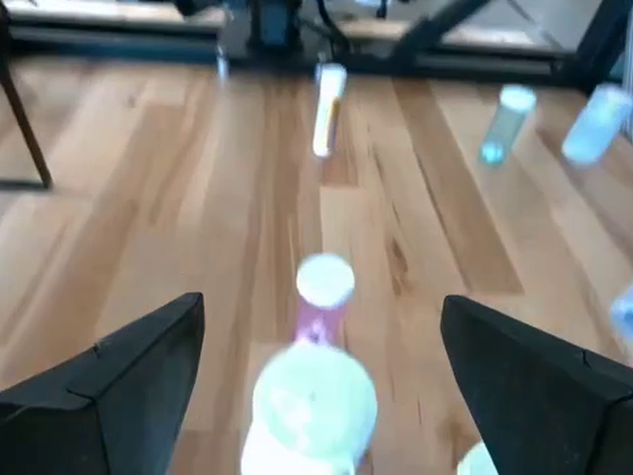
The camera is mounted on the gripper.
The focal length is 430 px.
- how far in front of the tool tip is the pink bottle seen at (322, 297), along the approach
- 8 cm.
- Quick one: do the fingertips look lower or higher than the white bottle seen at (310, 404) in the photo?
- Higher.
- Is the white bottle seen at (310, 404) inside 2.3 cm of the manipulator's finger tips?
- no
